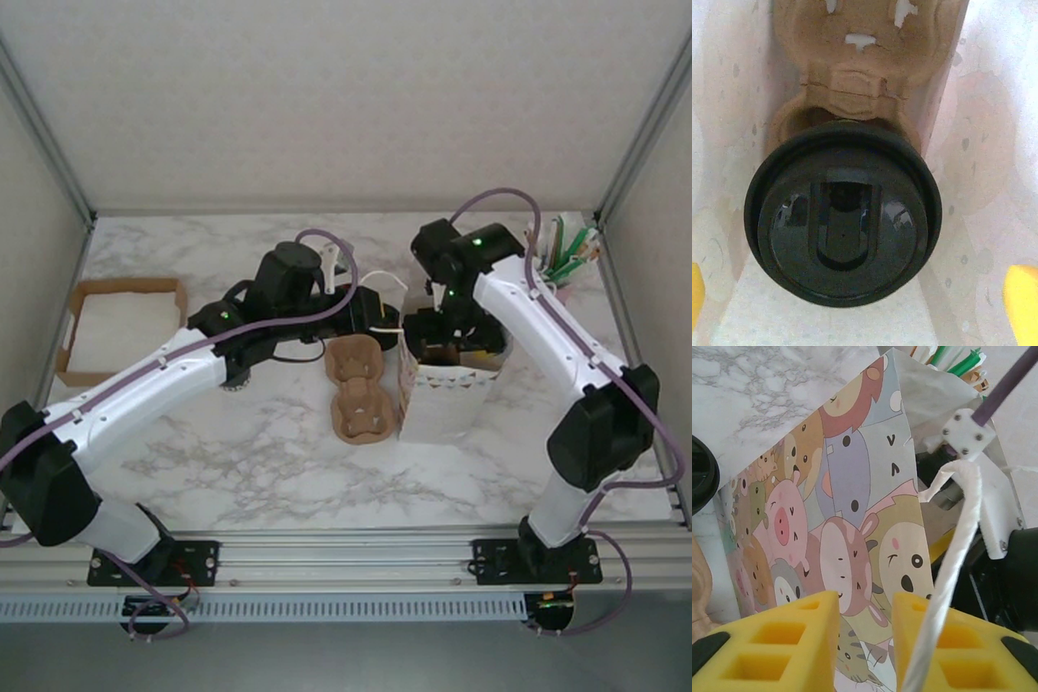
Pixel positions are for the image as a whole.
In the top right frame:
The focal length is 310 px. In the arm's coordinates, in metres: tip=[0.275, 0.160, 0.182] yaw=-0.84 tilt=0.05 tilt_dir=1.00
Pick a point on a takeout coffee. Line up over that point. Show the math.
Takeout coffee: at (844, 224)
Spot straight below the gripper: (855, 220)
Gap right in the picture ≈ -0.005 m
Gap up in the picture ≈ -0.002 m
Picture right, in the arm's axes = (cos(yaw), sin(yaw)) = (cos(-0.84), sin(-0.84)) = (0.667, -0.745)
Picture up, in the arm's axes = (-sin(yaw), cos(yaw)) = (0.745, 0.667)
Move = gap right × picture right + gap up × picture up = -0.005 × (0.667, -0.745) + (-0.002) × (0.745, 0.667) = (-0.005, 0.002) m
New position = tip + move = (0.275, 0.160) + (-0.005, 0.002) = (0.270, 0.162) m
Distance to move = √((-0.005)² + 0.002²) = 0.005 m
Lined up before moving (within 0.02 m)? 0.005 < 0.02, so yes
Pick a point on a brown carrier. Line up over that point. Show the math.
Brown carrier: at (863, 24)
Spot straight below the gripper: (855, 220)
Gap right in the picture ≈ 0.004 m
Gap up in the picture ≈ 0.075 m
Picture right, in the arm's axes = (cos(yaw), sin(yaw)) = (cos(-0.84), sin(-0.84)) = (0.667, -0.745)
Picture up, in the arm's axes = (-sin(yaw), cos(yaw)) = (0.745, 0.667)
Move = gap right × picture right + gap up × picture up = 0.004 × (0.667, -0.745) + 0.075 × (0.745, 0.667) = (0.059, 0.047) m
New position = tip + move = (0.275, 0.160) + (0.059, 0.047) = (0.334, 0.207) m
Distance to move = √(0.059² + 0.047²) = 0.075 m
Lined up before moving (within 0.02 m)? 0.075 ≥ 0.02, so no
